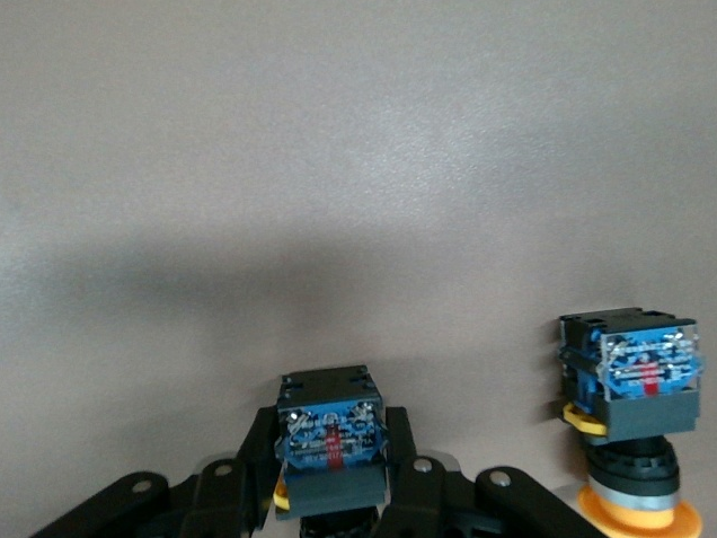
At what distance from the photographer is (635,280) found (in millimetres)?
168

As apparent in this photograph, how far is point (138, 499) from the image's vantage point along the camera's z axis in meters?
0.10

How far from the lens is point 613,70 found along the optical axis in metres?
0.16

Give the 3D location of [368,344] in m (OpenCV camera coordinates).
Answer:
(0.004, 0.028, 0.164)

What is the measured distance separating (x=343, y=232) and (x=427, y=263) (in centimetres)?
3.3

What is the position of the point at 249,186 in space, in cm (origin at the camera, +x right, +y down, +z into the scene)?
(-3.8, -2.9, 15.4)

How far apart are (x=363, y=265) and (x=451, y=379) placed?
0.06 m

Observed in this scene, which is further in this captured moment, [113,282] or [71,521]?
[113,282]

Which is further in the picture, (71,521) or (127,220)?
(127,220)

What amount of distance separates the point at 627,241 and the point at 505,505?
11.7 centimetres

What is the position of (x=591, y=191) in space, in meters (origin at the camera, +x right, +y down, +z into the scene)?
(0.087, -0.029, 0.162)

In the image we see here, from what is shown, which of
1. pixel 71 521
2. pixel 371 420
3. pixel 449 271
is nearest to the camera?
pixel 71 521

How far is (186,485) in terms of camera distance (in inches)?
4.62

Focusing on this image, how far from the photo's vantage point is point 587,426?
150 mm

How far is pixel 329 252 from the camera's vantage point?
0.521 ft

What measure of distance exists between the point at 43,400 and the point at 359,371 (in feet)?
0.38

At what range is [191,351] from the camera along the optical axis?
16.0 cm

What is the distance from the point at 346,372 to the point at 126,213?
3.77 inches

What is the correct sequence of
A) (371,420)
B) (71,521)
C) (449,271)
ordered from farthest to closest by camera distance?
(449,271), (371,420), (71,521)

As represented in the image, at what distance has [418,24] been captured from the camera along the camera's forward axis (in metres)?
0.15

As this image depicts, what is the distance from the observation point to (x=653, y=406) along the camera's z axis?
14.3 centimetres

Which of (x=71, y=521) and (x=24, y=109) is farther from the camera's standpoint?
(x=24, y=109)

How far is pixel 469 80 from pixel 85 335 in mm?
166
